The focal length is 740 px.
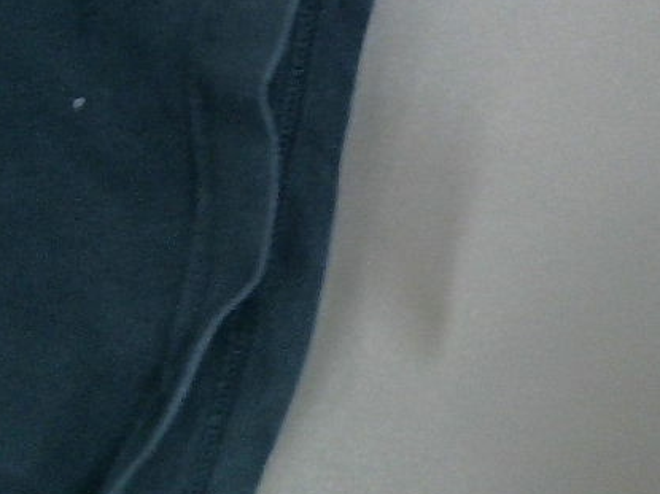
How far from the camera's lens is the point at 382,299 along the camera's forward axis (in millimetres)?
208

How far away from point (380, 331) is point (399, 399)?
0.021 metres

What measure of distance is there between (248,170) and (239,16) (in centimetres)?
3.7

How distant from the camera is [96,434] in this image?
0.189 metres

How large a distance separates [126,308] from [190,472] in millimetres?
47

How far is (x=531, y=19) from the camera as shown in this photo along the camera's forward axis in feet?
0.671

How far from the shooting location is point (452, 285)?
0.212 meters

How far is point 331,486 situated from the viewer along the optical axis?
0.213 m

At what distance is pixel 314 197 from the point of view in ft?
0.626

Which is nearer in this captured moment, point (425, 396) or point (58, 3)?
point (58, 3)

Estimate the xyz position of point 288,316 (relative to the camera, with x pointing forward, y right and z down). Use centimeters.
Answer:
(19.1, -1.1, 1.8)

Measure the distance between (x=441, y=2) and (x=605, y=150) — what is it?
6.6 cm

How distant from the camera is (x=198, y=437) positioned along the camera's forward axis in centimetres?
19.3

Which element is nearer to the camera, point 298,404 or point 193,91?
point 193,91

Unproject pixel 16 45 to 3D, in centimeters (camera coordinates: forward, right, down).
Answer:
(16.9, -7.2, -4.7)

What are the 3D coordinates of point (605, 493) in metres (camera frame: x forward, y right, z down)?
(0.232, 0.086, 0.077)

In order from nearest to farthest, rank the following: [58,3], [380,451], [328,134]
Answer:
[58,3] < [328,134] < [380,451]

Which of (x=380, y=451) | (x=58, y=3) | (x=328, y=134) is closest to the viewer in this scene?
(x=58, y=3)

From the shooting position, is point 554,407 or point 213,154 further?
point 554,407

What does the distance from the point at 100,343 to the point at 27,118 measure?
5.7cm

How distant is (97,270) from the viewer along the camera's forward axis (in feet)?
0.597

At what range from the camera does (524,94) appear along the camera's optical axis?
0.681 ft
